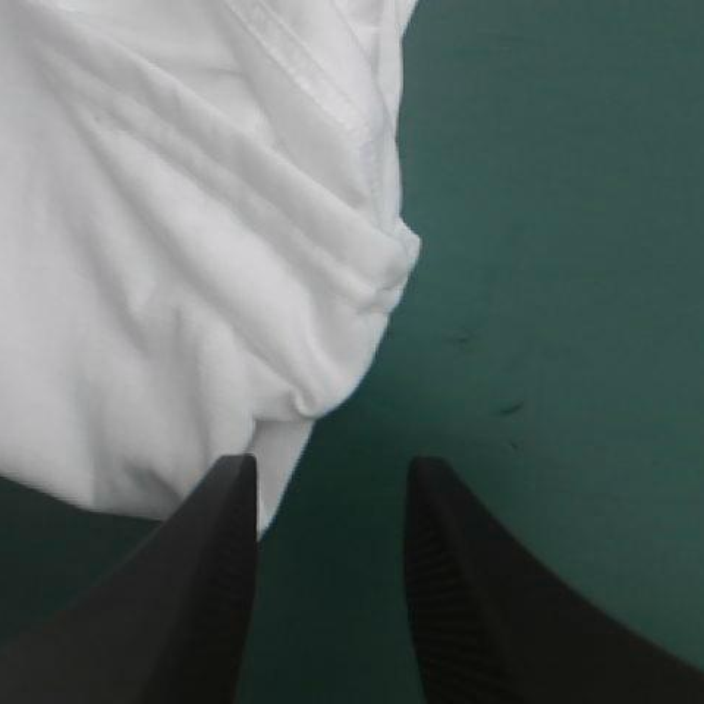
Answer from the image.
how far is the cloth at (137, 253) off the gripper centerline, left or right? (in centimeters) 4.9 centimeters left
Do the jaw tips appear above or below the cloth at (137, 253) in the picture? Below
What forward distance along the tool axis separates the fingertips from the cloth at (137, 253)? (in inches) Approximately 3.0 inches
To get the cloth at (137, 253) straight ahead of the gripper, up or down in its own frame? Up
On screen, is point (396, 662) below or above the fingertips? Below
